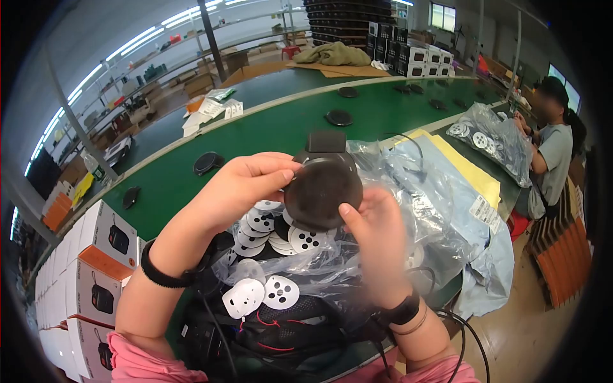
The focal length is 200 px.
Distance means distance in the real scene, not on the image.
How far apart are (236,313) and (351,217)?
231mm

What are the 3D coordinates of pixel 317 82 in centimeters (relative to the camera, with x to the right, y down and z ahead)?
(8.9, -55.0, 84.5)

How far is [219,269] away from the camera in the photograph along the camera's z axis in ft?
0.976

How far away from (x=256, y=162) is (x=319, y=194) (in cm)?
7.7

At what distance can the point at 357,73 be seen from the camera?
88.4 cm

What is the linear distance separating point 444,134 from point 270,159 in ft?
2.197

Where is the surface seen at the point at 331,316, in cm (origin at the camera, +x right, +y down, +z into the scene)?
(4.8, 18.1, 25.0)

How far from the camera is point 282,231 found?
342mm

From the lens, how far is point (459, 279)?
272mm

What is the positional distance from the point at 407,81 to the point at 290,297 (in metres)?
1.221

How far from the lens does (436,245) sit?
26.1cm

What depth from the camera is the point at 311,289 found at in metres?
0.274

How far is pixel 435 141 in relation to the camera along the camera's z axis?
0.486 m

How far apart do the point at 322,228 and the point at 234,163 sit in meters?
0.130

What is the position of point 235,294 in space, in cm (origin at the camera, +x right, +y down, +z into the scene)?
(-10.3, 16.1, 27.7)

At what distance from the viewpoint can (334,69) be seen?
3.025 feet

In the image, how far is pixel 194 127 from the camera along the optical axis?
70.7 centimetres

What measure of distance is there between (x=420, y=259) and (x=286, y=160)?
30.2 cm
